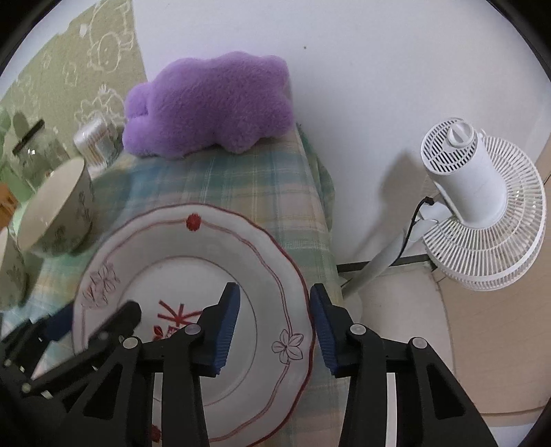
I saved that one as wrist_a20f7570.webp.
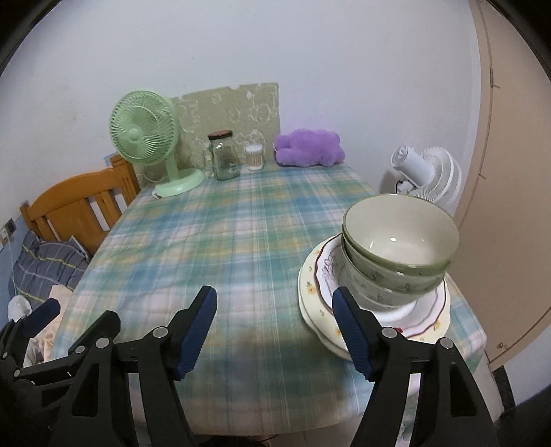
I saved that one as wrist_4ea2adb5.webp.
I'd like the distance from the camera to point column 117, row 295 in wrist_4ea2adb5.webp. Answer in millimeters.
Somewhere near 279 mm.
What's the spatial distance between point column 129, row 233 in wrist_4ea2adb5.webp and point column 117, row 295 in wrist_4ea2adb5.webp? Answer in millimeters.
191 mm or so.
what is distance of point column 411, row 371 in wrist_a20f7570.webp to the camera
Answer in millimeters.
That's 54 mm.
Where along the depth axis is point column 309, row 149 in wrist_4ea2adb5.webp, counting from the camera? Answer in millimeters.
Somewhere near 610 mm.
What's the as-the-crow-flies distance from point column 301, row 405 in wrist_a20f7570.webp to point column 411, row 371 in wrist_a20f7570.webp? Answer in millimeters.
I get 85 mm.
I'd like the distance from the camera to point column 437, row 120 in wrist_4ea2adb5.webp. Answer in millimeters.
It's 632 mm away.
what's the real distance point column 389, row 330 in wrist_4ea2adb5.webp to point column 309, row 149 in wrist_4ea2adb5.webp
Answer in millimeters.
Approximately 621 mm.
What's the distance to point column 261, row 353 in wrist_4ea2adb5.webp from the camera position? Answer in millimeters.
Its depth is about 216 mm.
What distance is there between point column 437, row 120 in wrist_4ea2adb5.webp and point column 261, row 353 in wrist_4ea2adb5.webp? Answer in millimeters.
About 1075 mm.
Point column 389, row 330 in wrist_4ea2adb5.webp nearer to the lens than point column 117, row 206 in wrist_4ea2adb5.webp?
yep
